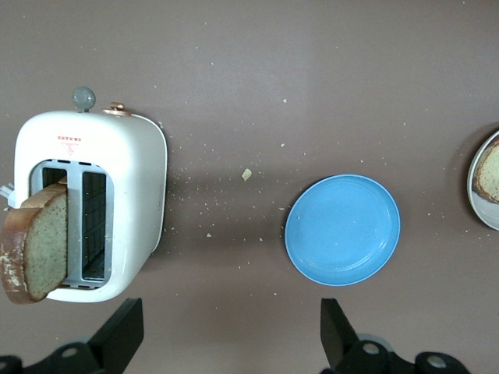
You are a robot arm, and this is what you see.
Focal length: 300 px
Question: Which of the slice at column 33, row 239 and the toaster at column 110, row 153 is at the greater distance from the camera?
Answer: toaster

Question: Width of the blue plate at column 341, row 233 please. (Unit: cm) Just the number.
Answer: 19.8

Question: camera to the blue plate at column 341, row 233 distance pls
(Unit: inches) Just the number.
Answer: 20.9

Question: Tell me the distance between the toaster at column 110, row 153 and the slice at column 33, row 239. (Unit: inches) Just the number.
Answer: 4.2

